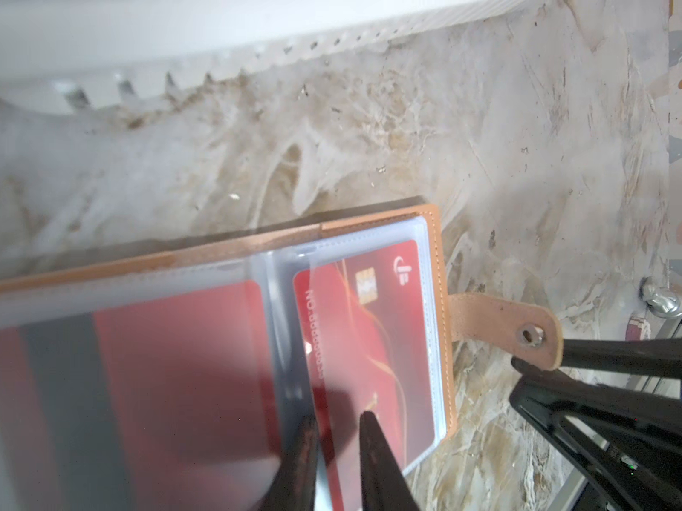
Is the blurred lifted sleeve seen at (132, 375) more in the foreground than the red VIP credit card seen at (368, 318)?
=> yes
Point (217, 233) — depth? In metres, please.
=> 0.083 metres
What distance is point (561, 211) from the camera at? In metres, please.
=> 0.202 metres
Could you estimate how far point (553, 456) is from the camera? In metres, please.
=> 0.207 metres
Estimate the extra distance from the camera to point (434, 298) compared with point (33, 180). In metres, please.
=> 0.057 metres
